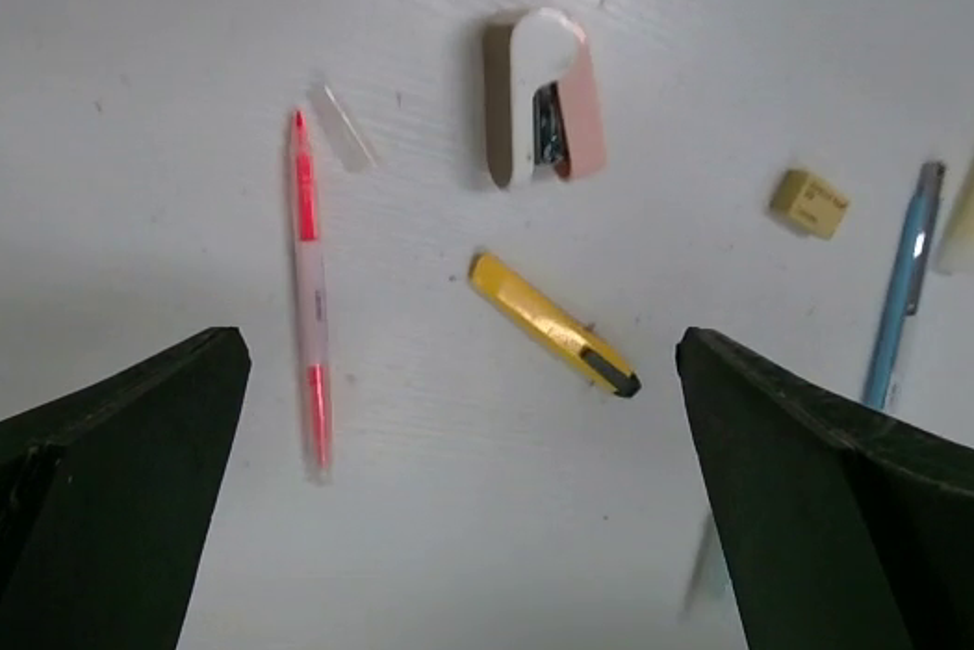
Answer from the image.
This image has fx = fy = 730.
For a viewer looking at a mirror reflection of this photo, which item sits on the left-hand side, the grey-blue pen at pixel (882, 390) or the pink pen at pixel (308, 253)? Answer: The grey-blue pen.
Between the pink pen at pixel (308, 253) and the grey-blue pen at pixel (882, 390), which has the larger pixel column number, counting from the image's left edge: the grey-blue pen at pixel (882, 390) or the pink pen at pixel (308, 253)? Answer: The grey-blue pen.
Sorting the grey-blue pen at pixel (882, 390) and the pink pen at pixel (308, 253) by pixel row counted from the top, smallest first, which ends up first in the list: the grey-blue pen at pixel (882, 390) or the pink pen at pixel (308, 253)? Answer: The pink pen.
